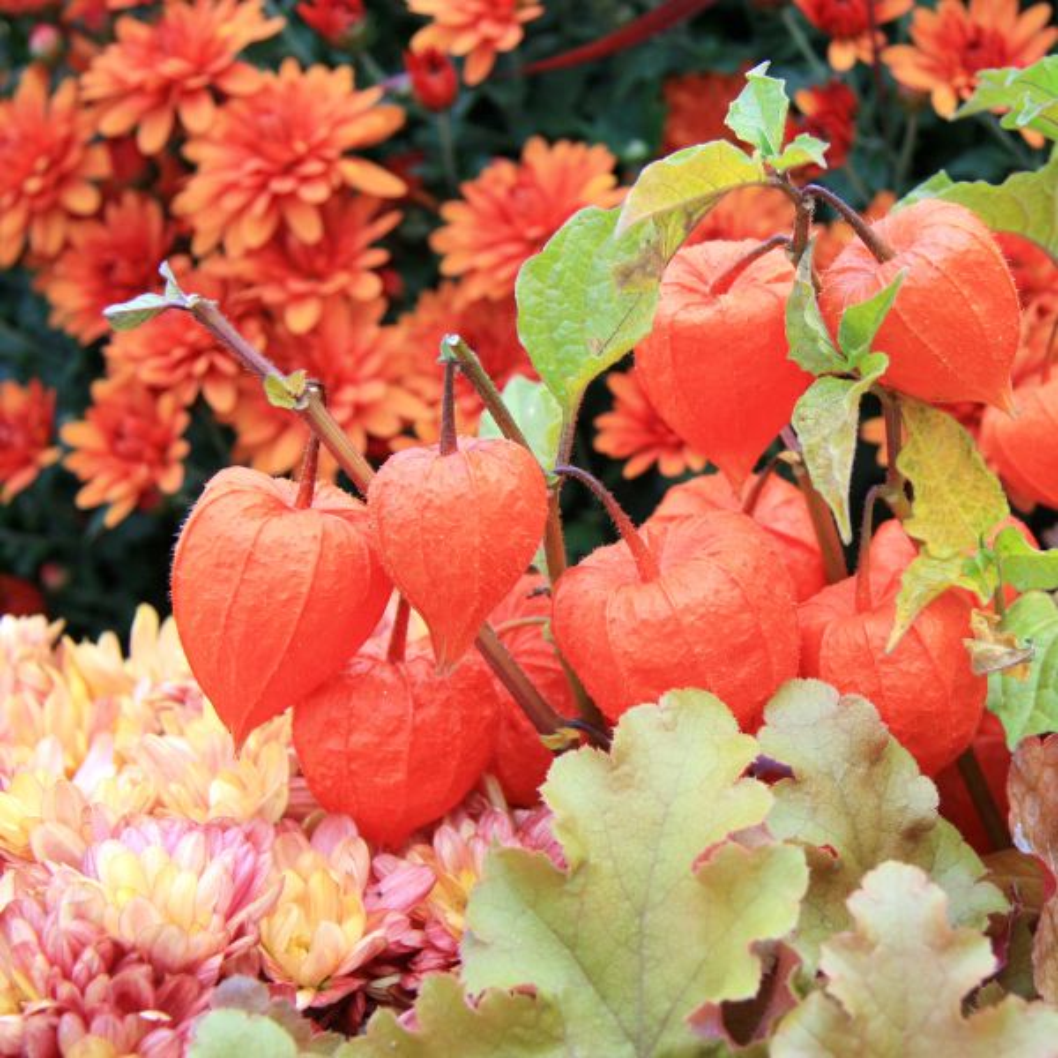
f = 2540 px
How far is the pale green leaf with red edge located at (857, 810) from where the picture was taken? about 49.9 centimeters
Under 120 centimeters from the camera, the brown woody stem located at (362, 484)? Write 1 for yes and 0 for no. 1
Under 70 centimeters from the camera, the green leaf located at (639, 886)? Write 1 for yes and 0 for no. 1
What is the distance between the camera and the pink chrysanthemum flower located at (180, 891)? about 51.1 centimeters
